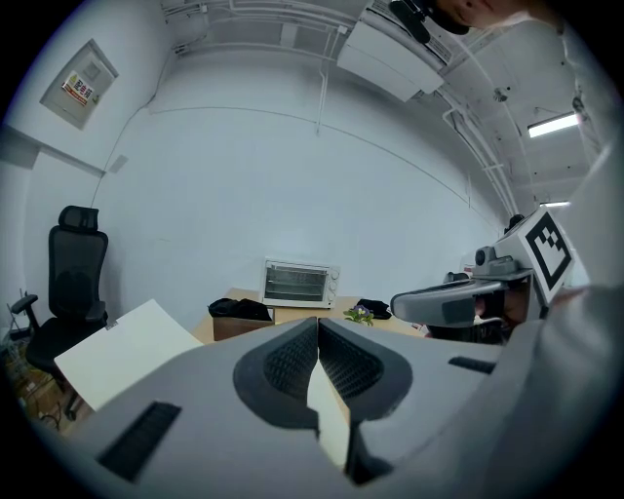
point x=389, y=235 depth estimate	48 inches
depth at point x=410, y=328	25 inches
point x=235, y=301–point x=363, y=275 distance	38 inches
